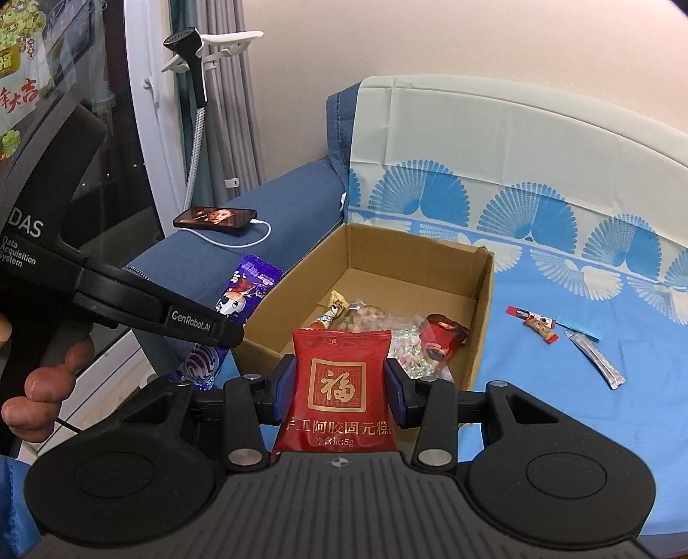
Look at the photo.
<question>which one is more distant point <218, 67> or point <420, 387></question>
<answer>point <218, 67></answer>
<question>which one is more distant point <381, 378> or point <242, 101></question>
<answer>point <242, 101></answer>
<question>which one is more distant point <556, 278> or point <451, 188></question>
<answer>point <451, 188></answer>
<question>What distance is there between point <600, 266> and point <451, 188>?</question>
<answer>0.462 meters</answer>
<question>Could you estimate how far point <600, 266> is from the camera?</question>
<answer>0.639 meters</answer>
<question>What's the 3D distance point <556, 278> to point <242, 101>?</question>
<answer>1.175 meters</answer>
